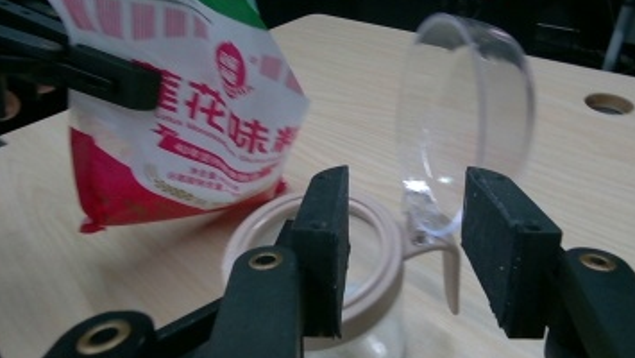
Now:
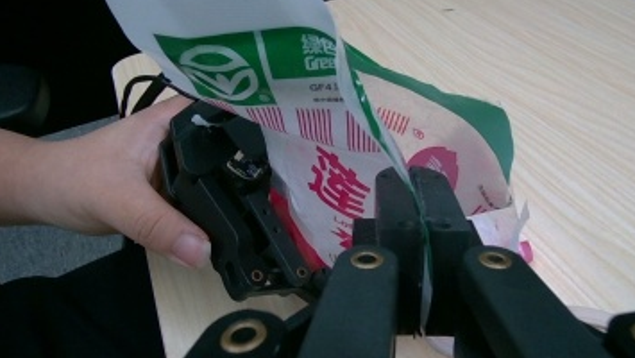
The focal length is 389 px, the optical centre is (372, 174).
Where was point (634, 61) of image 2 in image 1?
[402, 71]
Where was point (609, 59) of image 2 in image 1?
[385, 73]
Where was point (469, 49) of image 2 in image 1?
hidden
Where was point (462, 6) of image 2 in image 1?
hidden
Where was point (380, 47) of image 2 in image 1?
hidden
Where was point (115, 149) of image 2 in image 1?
out of view
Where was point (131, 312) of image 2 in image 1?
out of view
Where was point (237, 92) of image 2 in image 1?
moved
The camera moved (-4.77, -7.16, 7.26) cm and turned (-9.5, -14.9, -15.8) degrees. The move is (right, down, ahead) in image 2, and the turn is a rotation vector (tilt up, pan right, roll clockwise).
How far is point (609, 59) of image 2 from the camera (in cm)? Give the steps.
In image 1: (385, 73)
Lens distortion: small
Corrected for the turn = (385, 73) rotated by (9.5, 14.9, 15.8) degrees = (533, 16)
Shift in x = 533 - 609 = -76 px
Pixels from centre = 533 - 372 = 161 px
Depth = (focal length * move right - pixels from centre * move ahead) / shift = (389 * (-4.77) - 161 * 7.26) / (-76) = (-1855.53 - 1168.86) / (-76) = -3024.39 / (-76) = 39.8 cm
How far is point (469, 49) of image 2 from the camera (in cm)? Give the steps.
In image 1: hidden, so can't triangulate
Depth by eye ≈ 41.1 cm
